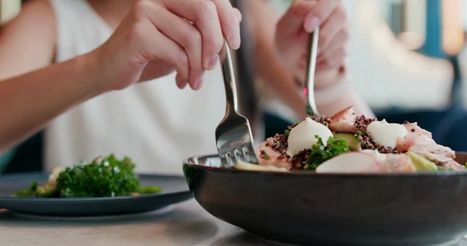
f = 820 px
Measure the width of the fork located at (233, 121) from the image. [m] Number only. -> 0.023
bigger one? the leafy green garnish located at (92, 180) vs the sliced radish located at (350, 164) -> leafy green garnish
